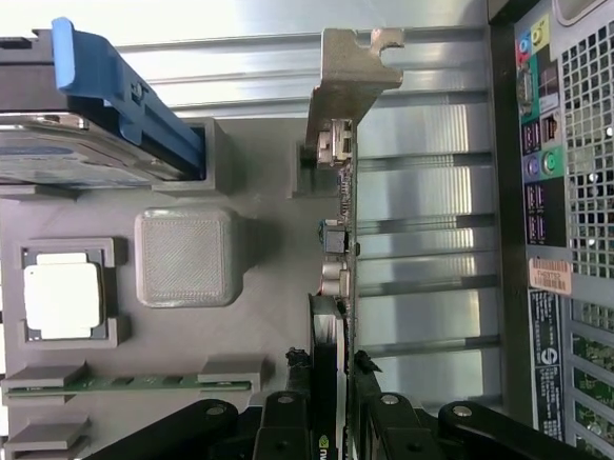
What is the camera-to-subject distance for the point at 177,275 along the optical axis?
116mm

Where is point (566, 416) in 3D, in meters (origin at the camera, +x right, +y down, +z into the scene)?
(0.161, 0.116, 0.250)

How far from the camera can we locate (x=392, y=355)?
26.6 cm

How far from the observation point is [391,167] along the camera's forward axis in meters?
0.266

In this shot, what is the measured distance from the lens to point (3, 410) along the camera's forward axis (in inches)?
10.16

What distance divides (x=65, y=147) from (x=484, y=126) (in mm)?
236

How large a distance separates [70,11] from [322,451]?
11.39 inches

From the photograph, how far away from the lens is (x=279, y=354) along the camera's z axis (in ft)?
0.846

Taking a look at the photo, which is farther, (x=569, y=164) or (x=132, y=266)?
(x=132, y=266)

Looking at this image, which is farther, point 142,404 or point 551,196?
point 142,404

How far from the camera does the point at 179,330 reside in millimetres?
255

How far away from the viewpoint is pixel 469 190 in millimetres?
266

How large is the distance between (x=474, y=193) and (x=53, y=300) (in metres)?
0.264

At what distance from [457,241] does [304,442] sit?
0.210 metres

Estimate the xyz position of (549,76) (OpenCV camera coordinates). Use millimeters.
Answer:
(129, -82, 219)

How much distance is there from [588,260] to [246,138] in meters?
0.197

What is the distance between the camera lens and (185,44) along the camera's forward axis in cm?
26.3

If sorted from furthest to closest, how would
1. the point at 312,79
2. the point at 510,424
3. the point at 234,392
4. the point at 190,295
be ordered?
1. the point at 312,79
2. the point at 234,392
3. the point at 190,295
4. the point at 510,424

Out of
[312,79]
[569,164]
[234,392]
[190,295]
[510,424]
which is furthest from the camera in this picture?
[312,79]

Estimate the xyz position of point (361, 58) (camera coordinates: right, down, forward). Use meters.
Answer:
(0.015, -0.046, 0.111)

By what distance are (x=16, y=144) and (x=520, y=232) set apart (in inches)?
9.94

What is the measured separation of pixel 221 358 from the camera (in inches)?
10.10
